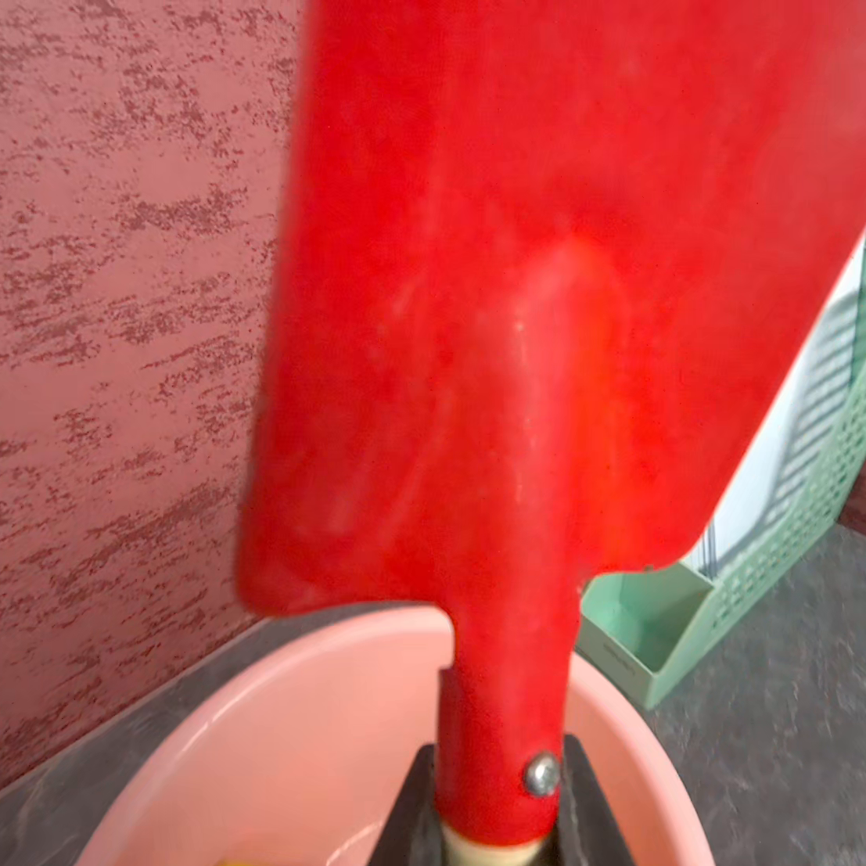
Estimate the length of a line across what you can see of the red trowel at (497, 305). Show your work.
Physical span ≈ 6.7 cm
Opposite edges: (286, 196), (751, 438)
Apparent span = √((751 - 286)² + (438 - 196)²) = 524 px
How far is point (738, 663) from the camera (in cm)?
44.4
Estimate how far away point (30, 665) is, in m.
0.377
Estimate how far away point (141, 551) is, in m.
0.405
